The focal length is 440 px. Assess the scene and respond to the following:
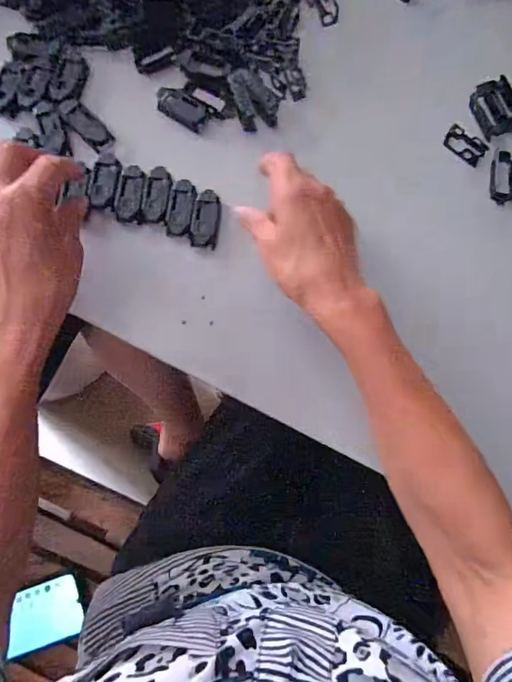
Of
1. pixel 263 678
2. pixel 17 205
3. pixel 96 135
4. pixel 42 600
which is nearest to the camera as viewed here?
pixel 263 678

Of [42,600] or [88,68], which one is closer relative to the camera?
[88,68]

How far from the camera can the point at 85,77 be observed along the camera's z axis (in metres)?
0.424

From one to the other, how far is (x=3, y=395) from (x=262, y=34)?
389 mm

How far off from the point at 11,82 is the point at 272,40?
0.779 ft

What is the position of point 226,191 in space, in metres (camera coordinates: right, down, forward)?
(-0.024, -0.130, 0.399)

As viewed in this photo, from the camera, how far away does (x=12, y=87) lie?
0.417 meters

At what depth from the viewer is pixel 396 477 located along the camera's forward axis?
31.8cm

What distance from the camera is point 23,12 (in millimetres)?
435

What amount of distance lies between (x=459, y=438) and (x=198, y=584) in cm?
26.7

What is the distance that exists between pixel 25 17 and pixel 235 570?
1.782 ft

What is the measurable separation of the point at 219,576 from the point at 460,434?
0.833ft

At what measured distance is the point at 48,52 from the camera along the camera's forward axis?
0.425 meters

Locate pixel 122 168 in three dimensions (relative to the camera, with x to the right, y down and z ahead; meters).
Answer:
(-0.115, -0.149, 0.401)

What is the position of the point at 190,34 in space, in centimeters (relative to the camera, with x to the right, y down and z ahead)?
(-5.8, -27.6, 42.1)

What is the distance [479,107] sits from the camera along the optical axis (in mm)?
416

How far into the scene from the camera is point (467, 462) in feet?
0.943

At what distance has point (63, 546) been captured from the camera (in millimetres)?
578

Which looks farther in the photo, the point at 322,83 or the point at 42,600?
the point at 42,600

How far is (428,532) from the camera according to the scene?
303 mm

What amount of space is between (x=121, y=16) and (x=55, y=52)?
68 millimetres

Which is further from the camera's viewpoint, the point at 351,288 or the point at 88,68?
the point at 88,68

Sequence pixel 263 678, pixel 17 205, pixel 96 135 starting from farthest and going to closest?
pixel 96 135 → pixel 17 205 → pixel 263 678
